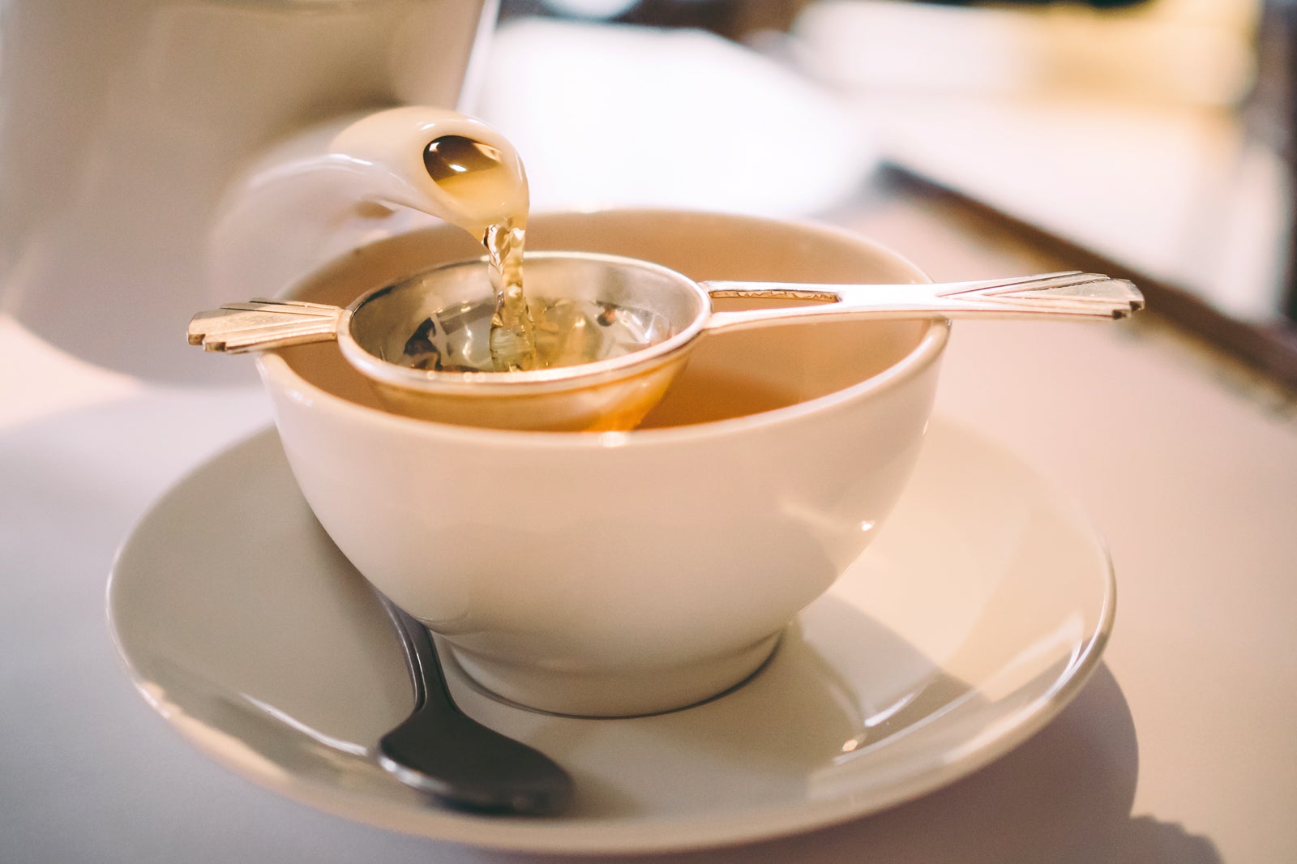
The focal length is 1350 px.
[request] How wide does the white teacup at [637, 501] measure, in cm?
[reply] 8.5 cm.
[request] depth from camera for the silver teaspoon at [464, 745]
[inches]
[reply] 7.4 in.
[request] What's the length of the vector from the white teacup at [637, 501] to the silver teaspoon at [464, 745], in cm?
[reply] 4.4 cm.
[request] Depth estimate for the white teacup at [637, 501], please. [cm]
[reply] 17.7 cm.
